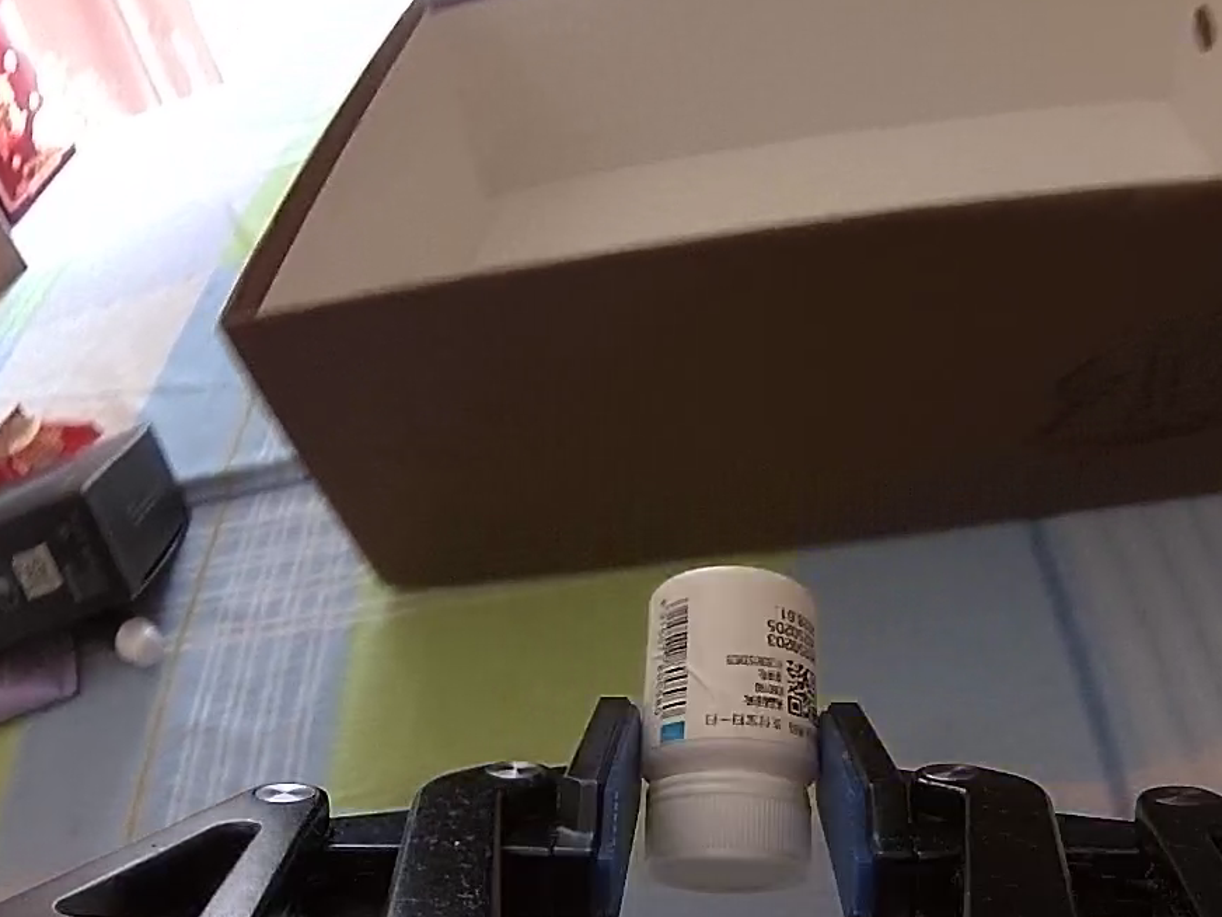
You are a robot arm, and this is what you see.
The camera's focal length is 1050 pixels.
Question: If the left arm grips the small white pill bottle at (x=728, y=724) across its width and the right arm grips the brown open cardboard box at (x=873, y=293) the same way, which arm's gripper is open narrower, left arm or right arm?
Options: right arm | left arm
Answer: left arm

Question: Could the robot's hand more easily wrap fully around the brown open cardboard box at (x=873, y=293) than around the small white pill bottle at (x=728, y=724)?
Options: yes | no
Answer: no

